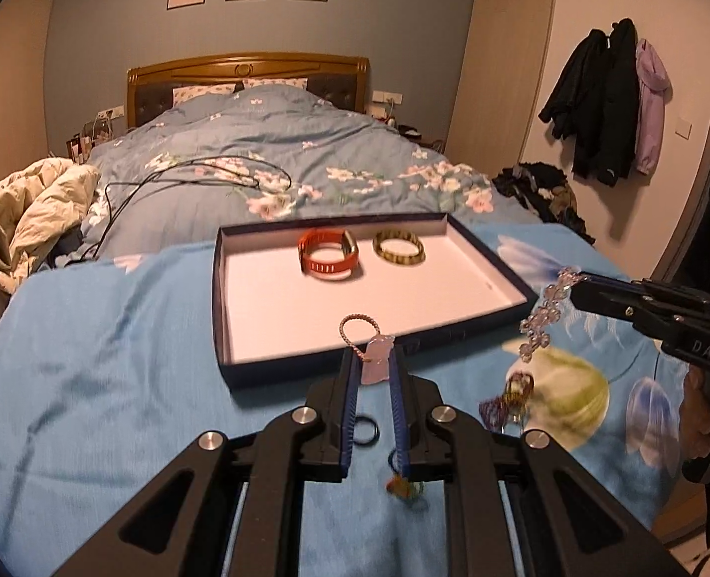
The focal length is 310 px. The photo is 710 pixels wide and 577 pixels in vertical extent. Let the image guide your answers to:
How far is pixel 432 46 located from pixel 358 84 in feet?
2.516

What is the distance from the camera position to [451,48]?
1.909 metres

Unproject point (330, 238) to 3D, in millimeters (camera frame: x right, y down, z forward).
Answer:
(-28, -57, 348)

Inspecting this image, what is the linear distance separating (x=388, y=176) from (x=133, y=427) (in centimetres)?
92.7

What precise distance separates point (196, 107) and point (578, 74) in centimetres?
216.7

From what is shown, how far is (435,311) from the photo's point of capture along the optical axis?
28.9cm

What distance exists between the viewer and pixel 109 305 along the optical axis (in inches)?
9.08

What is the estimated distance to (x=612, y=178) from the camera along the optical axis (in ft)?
3.038

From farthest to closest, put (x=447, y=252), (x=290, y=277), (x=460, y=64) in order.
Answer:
(x=460, y=64) > (x=447, y=252) > (x=290, y=277)

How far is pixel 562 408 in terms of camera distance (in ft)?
0.671

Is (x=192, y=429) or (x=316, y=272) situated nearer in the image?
(x=192, y=429)

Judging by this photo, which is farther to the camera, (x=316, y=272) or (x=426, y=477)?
(x=316, y=272)

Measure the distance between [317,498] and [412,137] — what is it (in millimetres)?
2391

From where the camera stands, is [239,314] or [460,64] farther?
[460,64]

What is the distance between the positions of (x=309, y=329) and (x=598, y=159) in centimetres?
155.7

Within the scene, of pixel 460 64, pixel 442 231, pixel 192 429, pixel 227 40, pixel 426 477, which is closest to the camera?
pixel 426 477

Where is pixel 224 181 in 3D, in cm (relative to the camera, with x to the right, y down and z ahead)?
(-28.1, -22.4, 58.7)

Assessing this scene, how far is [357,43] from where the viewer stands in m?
1.762

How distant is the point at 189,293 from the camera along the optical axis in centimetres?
26.6

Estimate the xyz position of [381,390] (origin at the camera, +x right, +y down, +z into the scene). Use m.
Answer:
(0.019, 0.075, 0.216)

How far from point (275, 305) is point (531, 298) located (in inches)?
9.65

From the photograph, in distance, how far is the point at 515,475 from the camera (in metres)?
0.062

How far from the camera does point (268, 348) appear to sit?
0.234 meters
